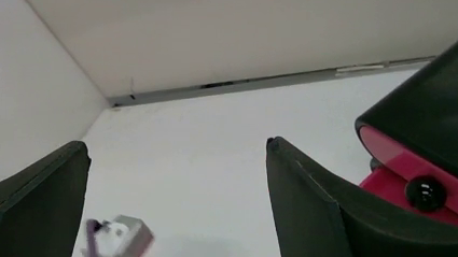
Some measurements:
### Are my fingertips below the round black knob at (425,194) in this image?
No.

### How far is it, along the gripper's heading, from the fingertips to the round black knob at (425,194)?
About 2.7 inches.

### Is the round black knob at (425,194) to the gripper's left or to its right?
Right, that's it.

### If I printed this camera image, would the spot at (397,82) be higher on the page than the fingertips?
Yes.

